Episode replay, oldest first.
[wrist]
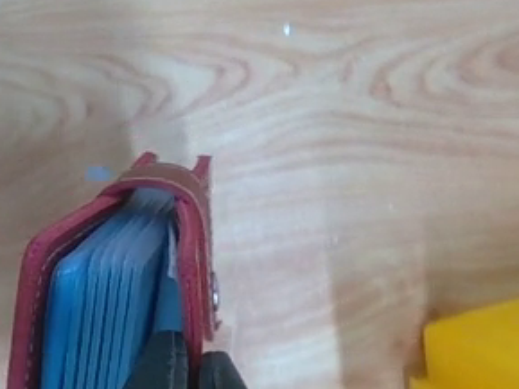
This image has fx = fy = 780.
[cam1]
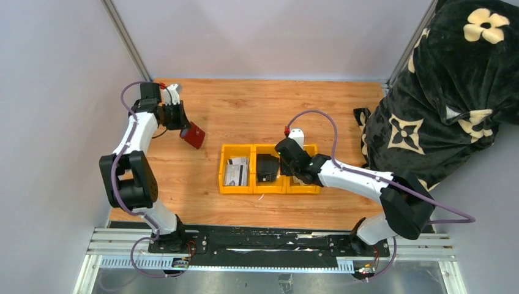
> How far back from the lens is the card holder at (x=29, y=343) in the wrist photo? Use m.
Approximately 0.139 m.
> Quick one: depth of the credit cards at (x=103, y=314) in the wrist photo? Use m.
Roughly 0.140 m.
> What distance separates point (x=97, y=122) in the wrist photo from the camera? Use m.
Around 0.254 m.
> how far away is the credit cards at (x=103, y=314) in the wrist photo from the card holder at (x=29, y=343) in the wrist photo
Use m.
Roughly 0.015 m.
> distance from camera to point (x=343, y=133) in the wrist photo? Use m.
The camera is 0.289 m from point (x=343, y=133) in the wrist photo.
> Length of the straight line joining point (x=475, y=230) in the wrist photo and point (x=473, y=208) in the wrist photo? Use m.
It's about 0.009 m.
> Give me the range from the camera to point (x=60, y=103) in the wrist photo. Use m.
Roughly 0.249 m from the viewpoint.
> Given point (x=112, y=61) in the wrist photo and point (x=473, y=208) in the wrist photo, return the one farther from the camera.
Point (x=473, y=208) in the wrist photo, by depth.
